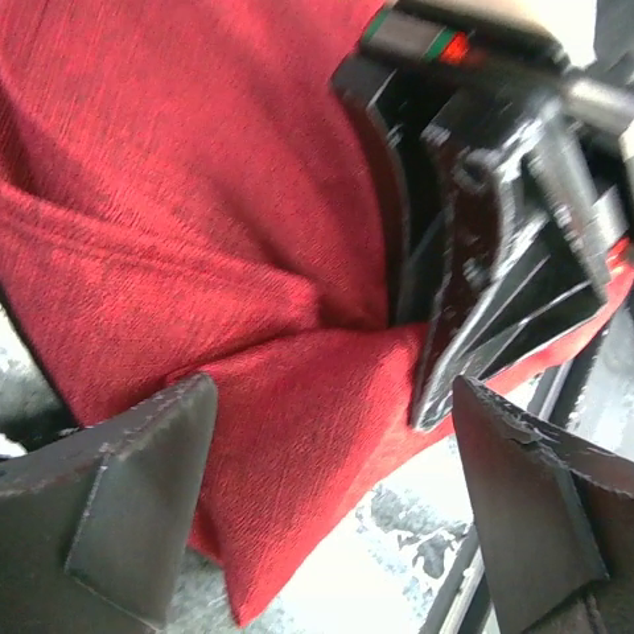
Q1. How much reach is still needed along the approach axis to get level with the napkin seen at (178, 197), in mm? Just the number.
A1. 40

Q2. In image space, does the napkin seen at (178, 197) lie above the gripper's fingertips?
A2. yes

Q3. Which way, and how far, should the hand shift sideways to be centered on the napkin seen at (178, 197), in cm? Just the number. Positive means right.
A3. -4.5

